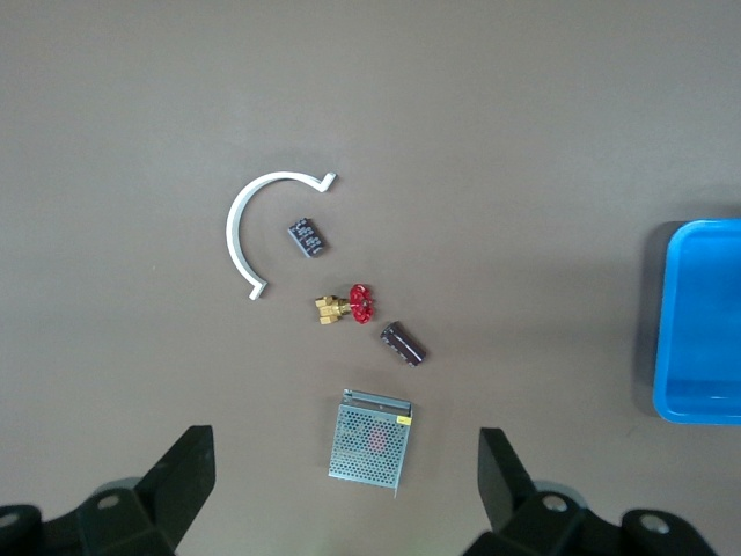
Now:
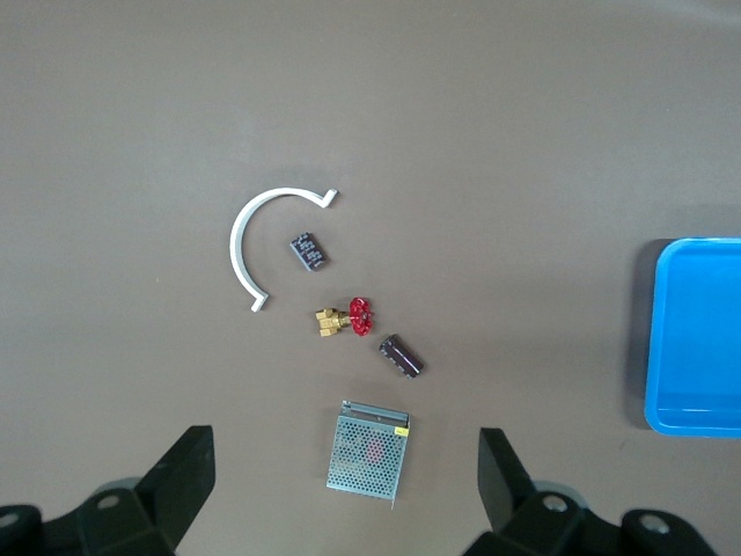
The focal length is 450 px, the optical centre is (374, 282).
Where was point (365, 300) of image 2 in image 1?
[365, 287]
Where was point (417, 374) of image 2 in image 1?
[419, 362]
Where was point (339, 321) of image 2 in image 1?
[340, 308]
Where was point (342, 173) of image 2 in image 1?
[340, 155]
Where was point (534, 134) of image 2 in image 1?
[540, 113]
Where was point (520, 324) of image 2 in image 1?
[525, 311]
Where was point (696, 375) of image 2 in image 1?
[707, 362]
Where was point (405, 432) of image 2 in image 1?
[408, 421]
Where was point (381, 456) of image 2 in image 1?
[383, 445]
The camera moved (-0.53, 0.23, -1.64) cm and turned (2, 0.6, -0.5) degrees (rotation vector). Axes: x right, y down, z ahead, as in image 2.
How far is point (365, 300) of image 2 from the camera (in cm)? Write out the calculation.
Match in image 1: (365, 287)
Lens distortion: small
Without the rotation = (365, 287) rotated by (-2, -0.6, 0.5) degrees = (360, 303)
Disparity in x = 360 - 365 = -5 px, too small to triangulate
Depth by eye ~ 62.8 cm
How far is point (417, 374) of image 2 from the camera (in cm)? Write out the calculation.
Match in image 1: (419, 362)
Lens distortion: small
Without the rotation = (419, 362) rotated by (-2, -0.6, 0.5) degrees = (414, 379)
Disparity in y = 379 - 374 = 5 px, too small to triangulate
Depth by eye ~ 63.6 cm
